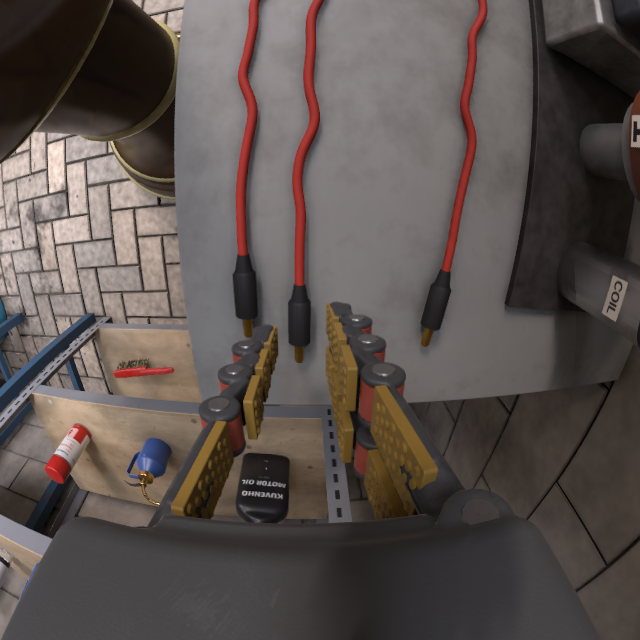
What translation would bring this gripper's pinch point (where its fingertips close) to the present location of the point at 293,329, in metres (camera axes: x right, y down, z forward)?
(-0.010, -0.011, 0.069)

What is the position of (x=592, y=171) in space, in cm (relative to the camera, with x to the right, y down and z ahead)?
(23.3, -12.7, 18.9)

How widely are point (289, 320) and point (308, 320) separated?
0.01 m

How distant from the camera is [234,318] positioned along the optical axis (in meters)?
0.25

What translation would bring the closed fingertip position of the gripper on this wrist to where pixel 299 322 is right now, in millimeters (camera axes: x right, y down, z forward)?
(-5, -16, 66)

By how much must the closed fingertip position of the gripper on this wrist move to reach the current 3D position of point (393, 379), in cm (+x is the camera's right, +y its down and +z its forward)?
(3.2, 0.0, -7.0)

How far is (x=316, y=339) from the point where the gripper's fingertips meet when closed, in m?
0.09

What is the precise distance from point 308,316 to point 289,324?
0.02 metres

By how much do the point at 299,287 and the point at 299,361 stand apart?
0.200 feet

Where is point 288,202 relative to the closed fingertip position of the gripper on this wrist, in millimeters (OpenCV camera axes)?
(-12, -99, 46)

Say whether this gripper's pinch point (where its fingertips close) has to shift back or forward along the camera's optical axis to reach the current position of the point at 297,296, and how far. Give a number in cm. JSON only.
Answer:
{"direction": "forward", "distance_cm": 6.0}

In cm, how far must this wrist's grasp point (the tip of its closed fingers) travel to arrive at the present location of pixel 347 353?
5.4

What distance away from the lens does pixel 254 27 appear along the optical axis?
152 mm

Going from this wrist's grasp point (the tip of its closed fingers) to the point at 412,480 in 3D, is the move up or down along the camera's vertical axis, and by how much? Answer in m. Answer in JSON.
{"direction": "down", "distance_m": 0.018}

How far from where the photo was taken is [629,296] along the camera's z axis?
153 millimetres

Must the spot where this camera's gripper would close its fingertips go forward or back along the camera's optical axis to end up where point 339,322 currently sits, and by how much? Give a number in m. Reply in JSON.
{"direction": "back", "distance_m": 0.018}

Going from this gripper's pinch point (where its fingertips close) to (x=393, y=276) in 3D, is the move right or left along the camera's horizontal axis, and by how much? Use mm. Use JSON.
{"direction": "right", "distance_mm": 65}

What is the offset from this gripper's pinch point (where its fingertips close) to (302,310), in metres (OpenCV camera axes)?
(-0.003, -0.025, 0.062)

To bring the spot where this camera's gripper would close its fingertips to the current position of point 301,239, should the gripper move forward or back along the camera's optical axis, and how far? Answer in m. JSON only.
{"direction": "forward", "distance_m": 0.049}

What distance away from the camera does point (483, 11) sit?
143 millimetres
